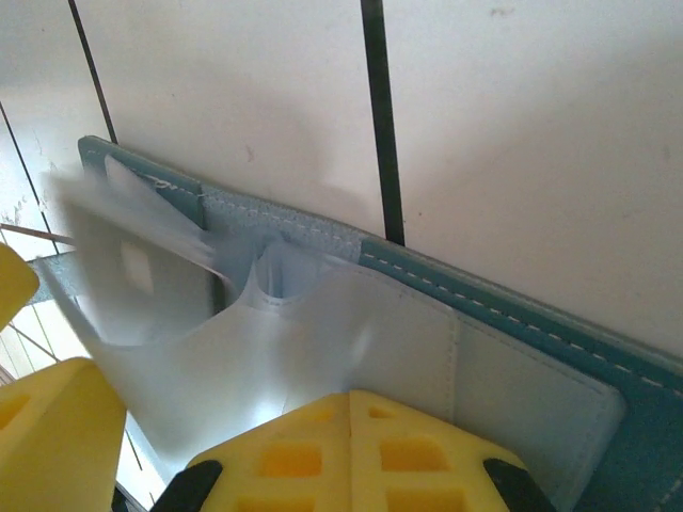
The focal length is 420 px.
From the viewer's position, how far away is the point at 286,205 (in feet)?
0.298

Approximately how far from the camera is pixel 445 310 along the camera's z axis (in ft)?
0.229

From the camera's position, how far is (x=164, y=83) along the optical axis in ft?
0.339

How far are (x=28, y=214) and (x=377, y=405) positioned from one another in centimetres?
22.4

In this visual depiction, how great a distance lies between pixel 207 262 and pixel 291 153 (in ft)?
0.113

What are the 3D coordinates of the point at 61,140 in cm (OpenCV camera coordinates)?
(-10.5, -4.5, 15.6)

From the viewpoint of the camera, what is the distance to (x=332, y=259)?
0.268ft

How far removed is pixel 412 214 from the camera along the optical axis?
0.072 metres

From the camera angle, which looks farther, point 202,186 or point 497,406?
point 202,186

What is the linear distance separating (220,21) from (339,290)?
5.9 cm

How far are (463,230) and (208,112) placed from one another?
6.5 cm

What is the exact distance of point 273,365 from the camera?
3.85 inches

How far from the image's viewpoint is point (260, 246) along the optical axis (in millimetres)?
93

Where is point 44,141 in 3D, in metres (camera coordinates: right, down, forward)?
(-0.119, -0.048, 0.167)

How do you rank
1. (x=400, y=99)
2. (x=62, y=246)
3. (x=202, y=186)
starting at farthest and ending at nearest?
(x=62, y=246)
(x=202, y=186)
(x=400, y=99)

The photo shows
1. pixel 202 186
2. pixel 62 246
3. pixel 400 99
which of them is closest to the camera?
pixel 400 99

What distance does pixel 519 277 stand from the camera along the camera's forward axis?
2.51 inches

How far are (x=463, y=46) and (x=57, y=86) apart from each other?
0.145 meters

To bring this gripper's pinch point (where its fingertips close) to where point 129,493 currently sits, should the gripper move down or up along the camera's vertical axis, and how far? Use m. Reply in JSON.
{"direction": "down", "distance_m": 0.135}

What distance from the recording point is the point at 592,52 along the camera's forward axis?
1.91 inches

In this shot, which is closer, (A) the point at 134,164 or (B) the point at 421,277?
(B) the point at 421,277

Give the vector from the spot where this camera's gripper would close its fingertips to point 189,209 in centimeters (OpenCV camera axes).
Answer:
(-4.0, -4.7, 1.3)

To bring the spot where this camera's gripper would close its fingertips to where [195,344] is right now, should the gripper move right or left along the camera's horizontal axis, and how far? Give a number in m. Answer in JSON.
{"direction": "left", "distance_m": 0.036}

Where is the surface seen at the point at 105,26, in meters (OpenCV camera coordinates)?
(-0.063, -0.062, 0.111)

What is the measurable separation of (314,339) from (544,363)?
4.5cm

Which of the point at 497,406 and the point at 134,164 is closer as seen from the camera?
the point at 497,406

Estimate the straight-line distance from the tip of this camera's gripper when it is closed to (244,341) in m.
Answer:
0.029
